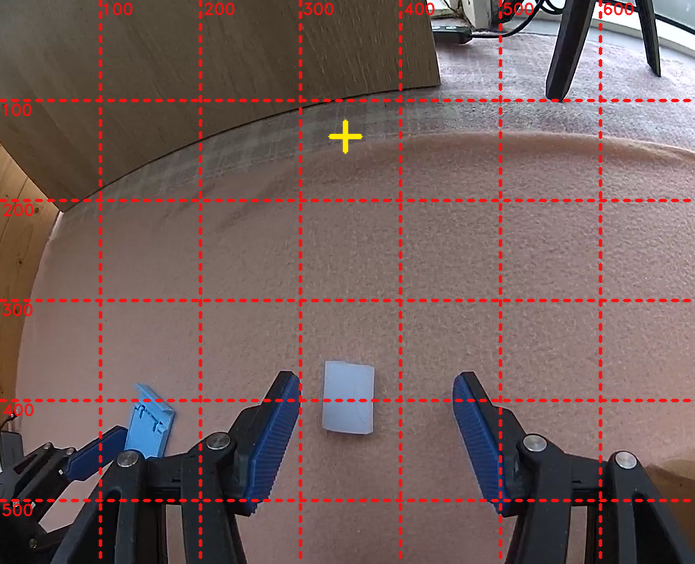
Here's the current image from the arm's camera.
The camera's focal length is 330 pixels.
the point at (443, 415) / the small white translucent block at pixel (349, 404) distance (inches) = 1.5
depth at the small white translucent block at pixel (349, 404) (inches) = 4.9
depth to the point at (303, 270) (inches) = 6.5
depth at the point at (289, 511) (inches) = 4.9
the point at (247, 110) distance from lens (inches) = 8.8
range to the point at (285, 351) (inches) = 6.0
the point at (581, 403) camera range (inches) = 4.0
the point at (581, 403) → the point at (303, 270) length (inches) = 5.7
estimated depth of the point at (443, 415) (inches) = 4.7
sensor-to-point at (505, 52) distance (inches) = 7.3
